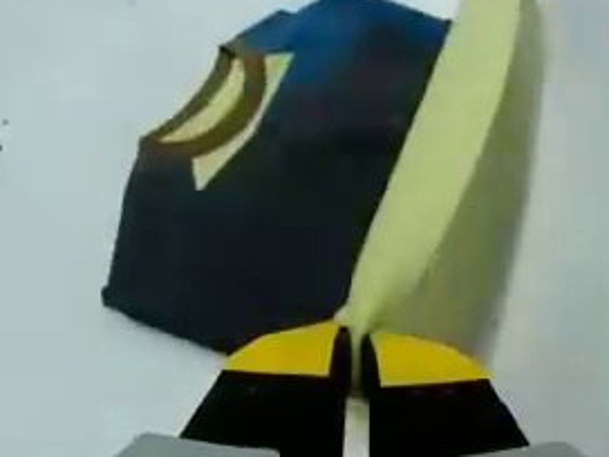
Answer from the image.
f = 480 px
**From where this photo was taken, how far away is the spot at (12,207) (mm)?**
342 mm

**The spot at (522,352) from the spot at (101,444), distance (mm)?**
255 mm

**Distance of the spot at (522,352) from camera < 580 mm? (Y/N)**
Y

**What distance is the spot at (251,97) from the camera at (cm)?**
37.0 cm

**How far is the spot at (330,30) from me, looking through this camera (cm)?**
40.4 cm

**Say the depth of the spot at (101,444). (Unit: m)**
0.251 m

